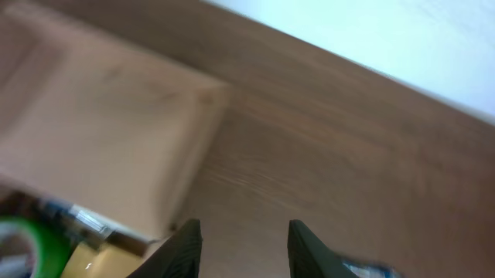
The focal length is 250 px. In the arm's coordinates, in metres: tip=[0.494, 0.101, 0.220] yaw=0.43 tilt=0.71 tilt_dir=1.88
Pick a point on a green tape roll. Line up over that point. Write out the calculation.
Green tape roll: at (50, 247)
Going straight down, the gripper lands at: (228, 215)
Error right in the picture ≈ -0.182 m
Error up in the picture ≈ -0.031 m
Picture right, in the arm's axes = (cos(yaw), sin(yaw)) = (cos(0.43), sin(0.43)) = (0.909, 0.417)
Picture up, in the arm's axes = (-sin(yaw), cos(yaw)) = (-0.417, 0.909)
Move = error right × picture right + error up × picture up = -0.182 × (0.909, 0.417) + (-0.031) × (-0.417, 0.909) = (-0.153, -0.104) m
Target = tip + move = (0.494, 0.101) + (-0.153, -0.104) = (0.341, -0.003) m
Distance to move = √((-0.153)² + (-0.104)²) = 0.185 m
Already lined up (within 0.02 m)? 0.185 ≥ 0.02, so no
